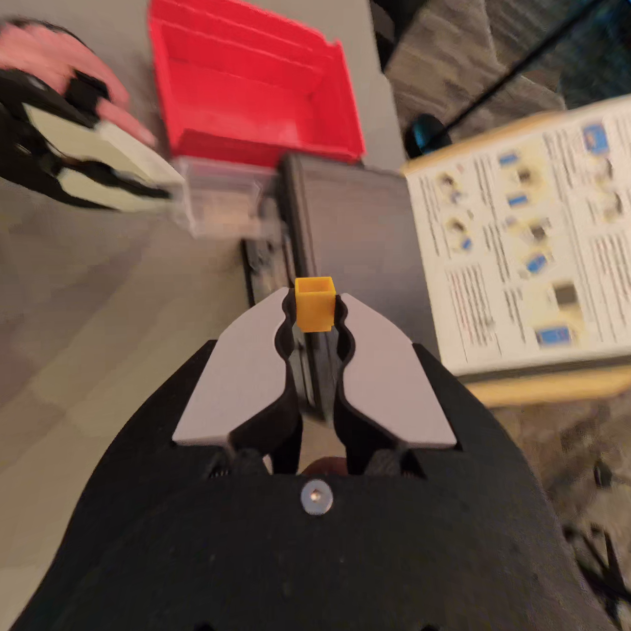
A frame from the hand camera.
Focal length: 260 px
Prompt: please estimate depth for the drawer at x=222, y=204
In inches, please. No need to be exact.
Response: approx. 11 in

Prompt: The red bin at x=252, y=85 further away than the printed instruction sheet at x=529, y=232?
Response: yep

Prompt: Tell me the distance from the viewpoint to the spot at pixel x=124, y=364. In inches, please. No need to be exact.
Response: approx. 14 in

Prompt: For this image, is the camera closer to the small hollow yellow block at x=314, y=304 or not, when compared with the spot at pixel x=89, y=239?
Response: yep

